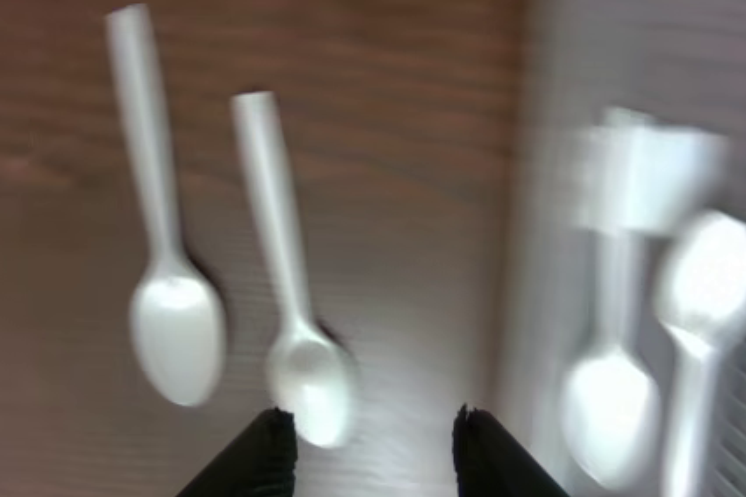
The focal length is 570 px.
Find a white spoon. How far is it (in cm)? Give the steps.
Pixel: (175, 305)
Endpoints: (141, 6), (186, 405)
Size in the image = √((186 - 141)² + (405 - 6)²) = 402 px
True size ≈ 17.8 cm
Depth = focal length · true size / size in the image = 570 · 17.8 / 402 = 25.2 cm
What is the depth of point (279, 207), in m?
0.249
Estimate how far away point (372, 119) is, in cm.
24.1
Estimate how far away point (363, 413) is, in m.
0.274
